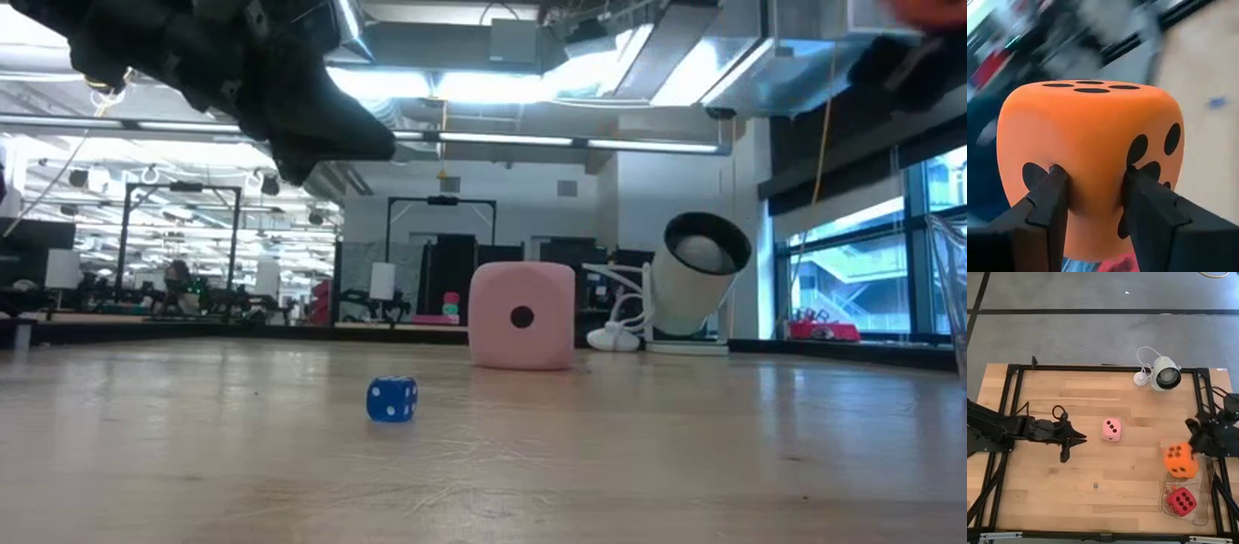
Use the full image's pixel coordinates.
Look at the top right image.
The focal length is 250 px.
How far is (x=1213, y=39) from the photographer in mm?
576

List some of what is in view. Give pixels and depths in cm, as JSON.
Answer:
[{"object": "orange die", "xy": [1090, 143], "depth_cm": 9.5}]

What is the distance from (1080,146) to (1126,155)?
2.0 centimetres

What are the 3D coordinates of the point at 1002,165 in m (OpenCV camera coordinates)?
(-0.057, 0.017, 0.135)

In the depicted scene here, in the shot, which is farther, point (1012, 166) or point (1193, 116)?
point (1193, 116)

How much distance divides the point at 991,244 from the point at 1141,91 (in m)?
0.107

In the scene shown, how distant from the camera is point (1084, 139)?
0.313ft

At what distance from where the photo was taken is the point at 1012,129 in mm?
122

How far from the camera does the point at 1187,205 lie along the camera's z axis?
0.074 metres

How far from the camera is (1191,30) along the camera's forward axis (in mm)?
669

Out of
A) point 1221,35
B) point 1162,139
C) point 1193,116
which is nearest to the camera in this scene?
point 1162,139

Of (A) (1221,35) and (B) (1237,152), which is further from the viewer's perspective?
(A) (1221,35)

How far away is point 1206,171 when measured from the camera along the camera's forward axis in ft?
1.281

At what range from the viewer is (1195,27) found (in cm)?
66.1

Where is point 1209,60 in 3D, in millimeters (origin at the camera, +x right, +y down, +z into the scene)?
(222, -159, 543)

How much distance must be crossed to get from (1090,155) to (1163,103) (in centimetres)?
4.8

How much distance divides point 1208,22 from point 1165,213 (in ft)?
2.250

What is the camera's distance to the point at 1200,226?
6.3 cm
